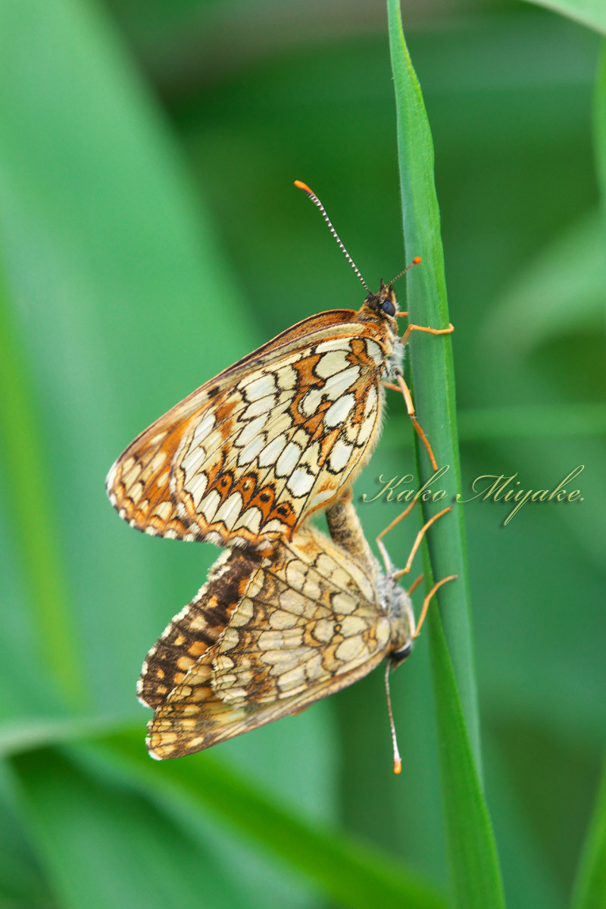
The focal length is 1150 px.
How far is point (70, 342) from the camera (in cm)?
10.7
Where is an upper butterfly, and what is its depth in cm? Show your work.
Location: (267, 431)
Opposite edges: (139, 529), (420, 259)
Size in pixels = √((420 − 139)² + (529 − 259)²) = 390 px
Real size ≈ 2.7 cm
Distance from the camera = focal length × real size ÷ size in pixels = 1150 × 2.7 ÷ 390 = 8.0 cm
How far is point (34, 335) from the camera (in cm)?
10.7
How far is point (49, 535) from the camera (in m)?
0.103
